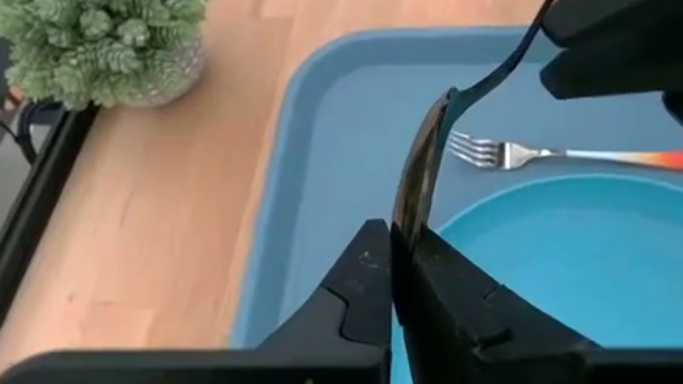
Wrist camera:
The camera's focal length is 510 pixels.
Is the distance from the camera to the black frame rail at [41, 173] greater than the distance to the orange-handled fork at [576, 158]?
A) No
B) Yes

B

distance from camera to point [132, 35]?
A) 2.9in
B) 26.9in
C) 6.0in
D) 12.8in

D

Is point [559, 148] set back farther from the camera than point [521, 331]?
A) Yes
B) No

A

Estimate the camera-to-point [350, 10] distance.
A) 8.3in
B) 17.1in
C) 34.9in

B

